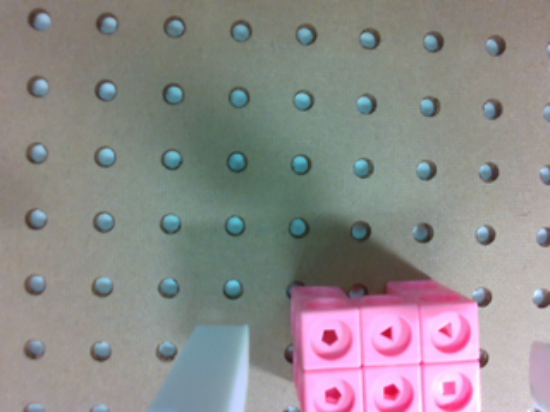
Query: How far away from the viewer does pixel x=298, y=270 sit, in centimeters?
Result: 19.9cm.
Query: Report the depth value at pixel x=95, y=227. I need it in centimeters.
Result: 19.4cm.
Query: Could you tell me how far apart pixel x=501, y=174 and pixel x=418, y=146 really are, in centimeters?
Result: 3.4cm.
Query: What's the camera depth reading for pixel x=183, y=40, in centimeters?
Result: 19.3cm.
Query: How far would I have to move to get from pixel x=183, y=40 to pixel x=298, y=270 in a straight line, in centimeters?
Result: 9.5cm.
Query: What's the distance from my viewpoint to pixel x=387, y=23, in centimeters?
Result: 19.8cm.
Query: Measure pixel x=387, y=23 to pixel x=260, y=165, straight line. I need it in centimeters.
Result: 7.1cm.
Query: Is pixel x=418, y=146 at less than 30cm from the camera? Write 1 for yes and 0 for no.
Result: 1
